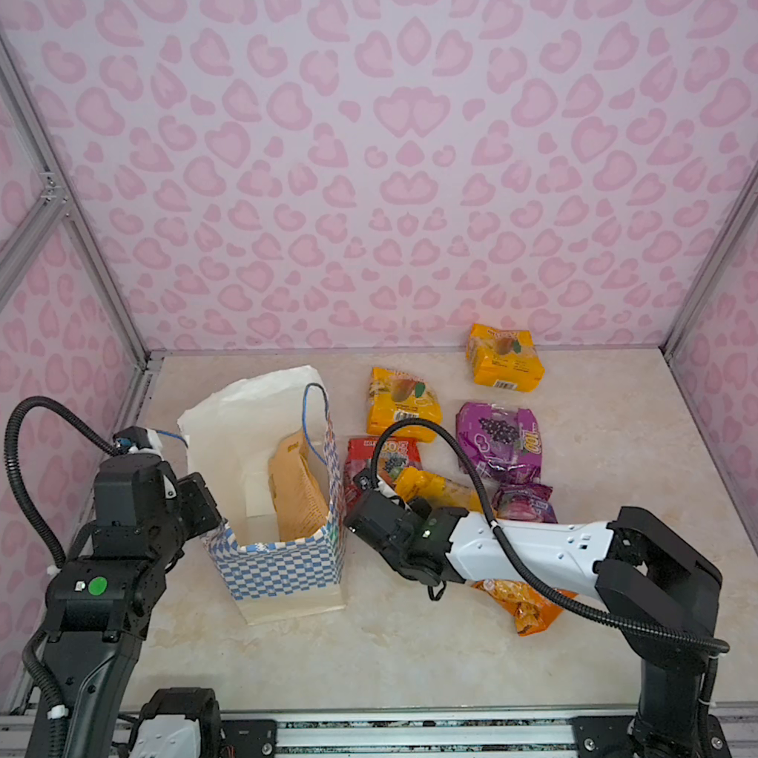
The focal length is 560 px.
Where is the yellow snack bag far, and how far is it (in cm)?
(498, 357), 110.9 cm
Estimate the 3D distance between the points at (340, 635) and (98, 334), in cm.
74.9
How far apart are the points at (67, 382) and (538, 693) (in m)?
0.935
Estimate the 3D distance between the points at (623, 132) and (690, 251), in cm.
30.7
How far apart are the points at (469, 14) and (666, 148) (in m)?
0.399
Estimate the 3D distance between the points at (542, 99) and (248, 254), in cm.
57.9
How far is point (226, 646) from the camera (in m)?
0.840
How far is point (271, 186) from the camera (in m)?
0.972
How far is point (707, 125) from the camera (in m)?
0.904
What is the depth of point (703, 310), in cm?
115.3
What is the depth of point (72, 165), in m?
0.929
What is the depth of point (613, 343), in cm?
126.4
